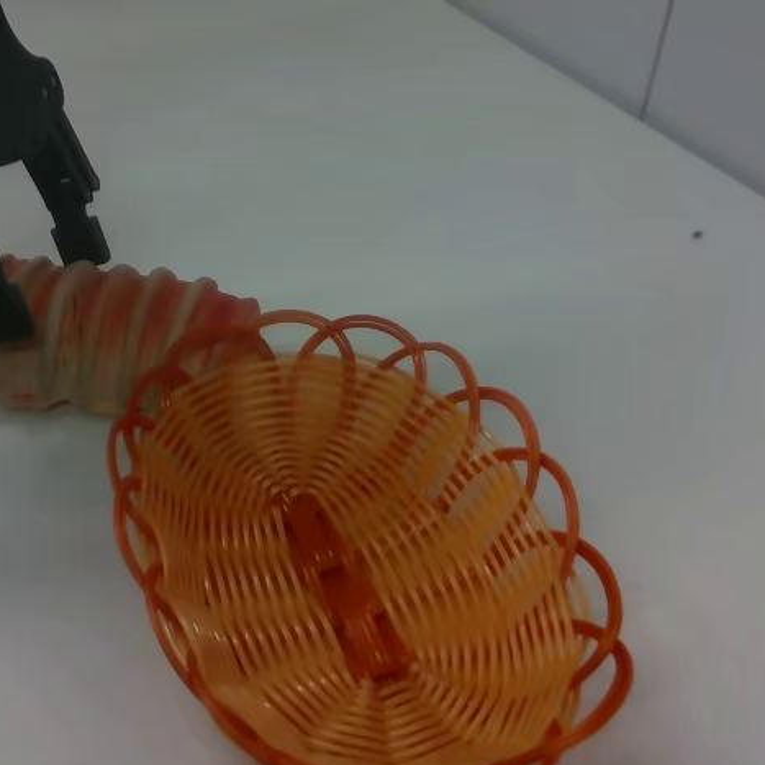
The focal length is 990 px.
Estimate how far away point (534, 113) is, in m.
0.57
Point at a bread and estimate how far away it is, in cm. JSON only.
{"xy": [144, 328], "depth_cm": 35.6}
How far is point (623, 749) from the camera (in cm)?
26.7
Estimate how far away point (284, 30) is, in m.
0.68
